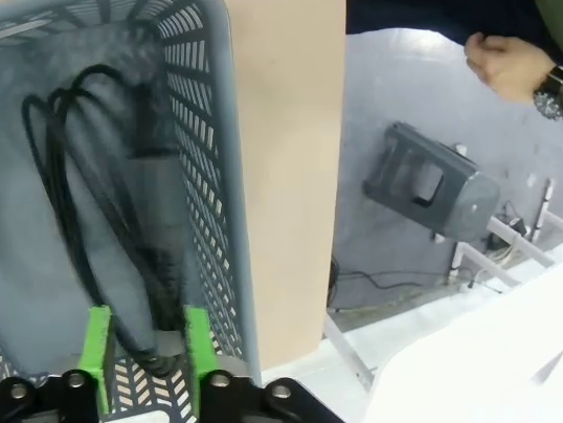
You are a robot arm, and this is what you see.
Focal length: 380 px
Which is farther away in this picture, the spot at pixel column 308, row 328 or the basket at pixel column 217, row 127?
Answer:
The spot at pixel column 308, row 328.
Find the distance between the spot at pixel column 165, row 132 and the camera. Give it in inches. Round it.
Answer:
10in.
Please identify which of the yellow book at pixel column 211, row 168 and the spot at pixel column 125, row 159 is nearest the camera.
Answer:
The camera can't see the yellow book from here.
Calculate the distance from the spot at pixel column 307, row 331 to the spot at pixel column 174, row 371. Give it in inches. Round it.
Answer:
6in.
